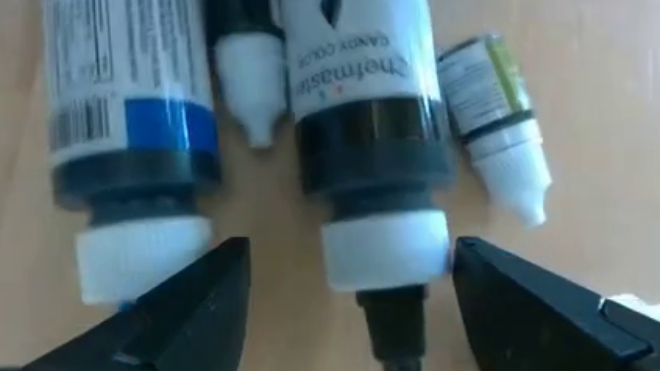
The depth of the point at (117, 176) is 9.1 centimeters.
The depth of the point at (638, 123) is 14.6 centimeters.
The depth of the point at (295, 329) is 12.4 centimeters.
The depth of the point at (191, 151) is 9.9 centimeters.
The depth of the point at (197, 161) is 10.0 centimeters.
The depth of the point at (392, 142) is 9.9 centimeters.
